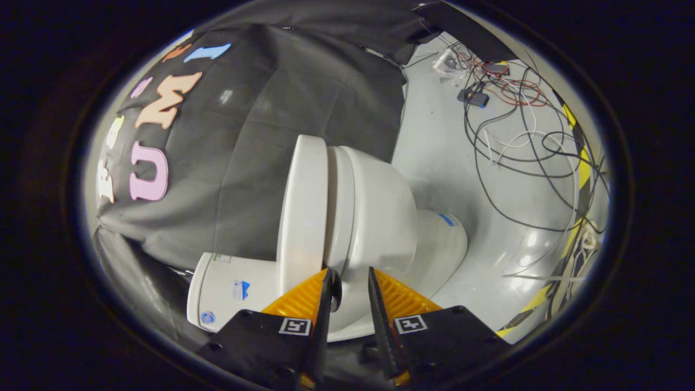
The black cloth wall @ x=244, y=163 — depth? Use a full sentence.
The z-distance from the camera to the black cloth wall @ x=244, y=163 is 24.1 in.

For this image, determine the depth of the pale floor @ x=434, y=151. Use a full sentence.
The photo places the pale floor @ x=434, y=151 at a depth of 21.7 in.

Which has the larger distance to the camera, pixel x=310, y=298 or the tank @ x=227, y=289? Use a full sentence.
From the camera's viewpoint, the farther of pixel x=310, y=298 and the tank @ x=227, y=289 is the tank @ x=227, y=289.

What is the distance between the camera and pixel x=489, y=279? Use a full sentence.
The estimated depth of pixel x=489, y=279 from the camera is 10.9 in.

